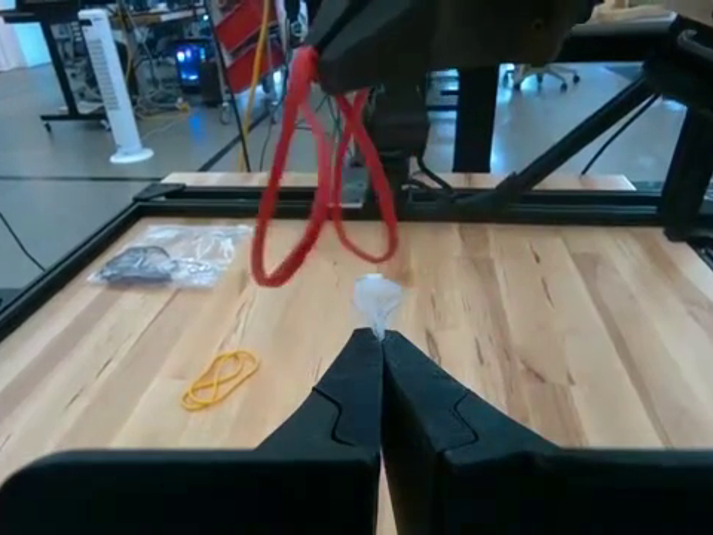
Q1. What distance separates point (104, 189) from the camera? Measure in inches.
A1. ~119 in

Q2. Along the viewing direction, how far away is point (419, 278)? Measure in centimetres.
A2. ~54 cm

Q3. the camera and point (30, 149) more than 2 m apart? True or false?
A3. True

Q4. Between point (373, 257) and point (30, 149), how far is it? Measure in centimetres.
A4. ~443 cm

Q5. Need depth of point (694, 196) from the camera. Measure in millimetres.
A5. ~600 mm

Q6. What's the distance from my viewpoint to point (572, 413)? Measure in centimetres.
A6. ~37 cm

